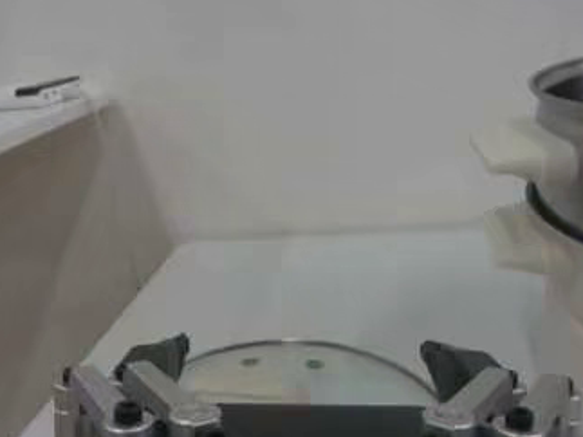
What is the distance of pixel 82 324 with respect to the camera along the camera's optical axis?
0.87 m

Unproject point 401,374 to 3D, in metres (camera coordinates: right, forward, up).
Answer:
(0.087, 0.474, -0.123)

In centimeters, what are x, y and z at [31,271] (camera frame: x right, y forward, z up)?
(-37.7, 85.4, -7.7)

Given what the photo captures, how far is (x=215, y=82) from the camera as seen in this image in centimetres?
71.2

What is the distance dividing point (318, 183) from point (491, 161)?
41.5cm

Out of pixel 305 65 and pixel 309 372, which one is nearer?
pixel 309 372

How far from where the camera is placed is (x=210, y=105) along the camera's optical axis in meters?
0.72

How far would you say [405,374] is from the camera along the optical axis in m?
0.47

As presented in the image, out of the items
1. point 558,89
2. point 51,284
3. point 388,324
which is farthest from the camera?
point 51,284

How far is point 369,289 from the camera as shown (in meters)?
0.60

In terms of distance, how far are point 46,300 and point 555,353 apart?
2.364ft

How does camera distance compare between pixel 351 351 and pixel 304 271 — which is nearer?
pixel 351 351

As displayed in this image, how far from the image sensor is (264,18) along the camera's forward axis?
0.68m

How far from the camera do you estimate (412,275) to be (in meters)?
0.62

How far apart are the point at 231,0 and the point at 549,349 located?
0.50 m

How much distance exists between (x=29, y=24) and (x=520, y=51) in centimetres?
58.6

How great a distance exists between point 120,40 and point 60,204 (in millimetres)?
243

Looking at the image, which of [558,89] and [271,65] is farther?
[271,65]

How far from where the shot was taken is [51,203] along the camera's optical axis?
2.655ft

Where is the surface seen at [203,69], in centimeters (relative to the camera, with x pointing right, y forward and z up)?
(-10.7, 71.0, 17.9)

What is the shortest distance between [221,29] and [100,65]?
163mm

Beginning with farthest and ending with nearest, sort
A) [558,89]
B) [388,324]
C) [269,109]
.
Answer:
[269,109] → [388,324] → [558,89]

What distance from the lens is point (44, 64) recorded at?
2.433ft
